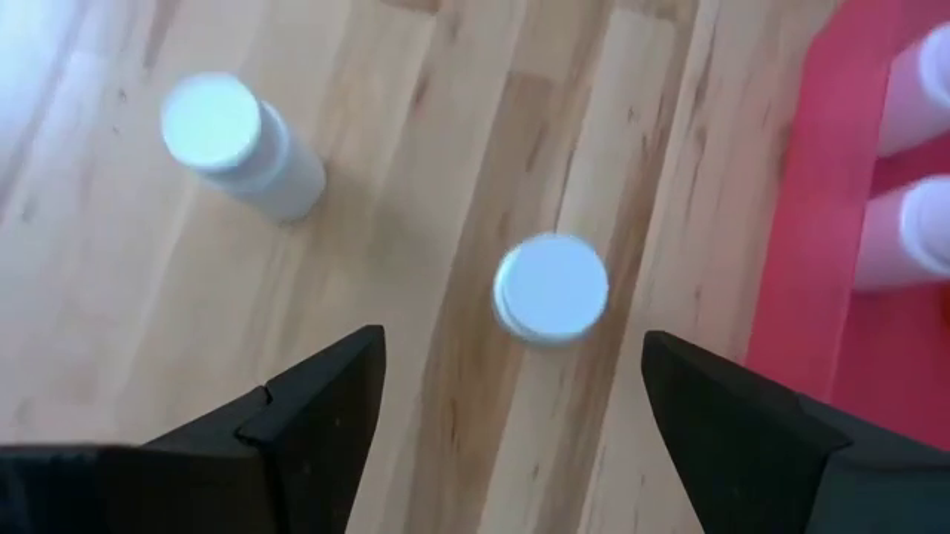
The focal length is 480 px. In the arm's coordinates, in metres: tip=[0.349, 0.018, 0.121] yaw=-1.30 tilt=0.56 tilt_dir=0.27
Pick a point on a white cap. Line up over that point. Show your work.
White cap: at (552, 287)
Where the gripper would land: (502, 365)
Offset right in the picture ≈ 0.015 m
Offset up in the picture ≈ 0.024 m
Picture right, in the arm's axes = (cos(yaw), sin(yaw)) = (cos(-1.30), sin(-1.30)) = (0.267, -0.964)
Picture up, in the arm's axes = (-sin(yaw), cos(yaw)) = (0.964, 0.267)
Move = offset right × picture right + offset up × picture up = 0.015 × (0.267, -0.964) + 0.024 × (0.964, 0.267) = (0.027, -0.008) m
New position = tip + move = (0.349, 0.018) + (0.027, -0.008) = (0.376, 0.010) m
Distance to move = √(0.027² + (-0.008)²) = 0.028 m
Already lined up (within 0.02 m)? 0.028 ≥ 0.02, so no
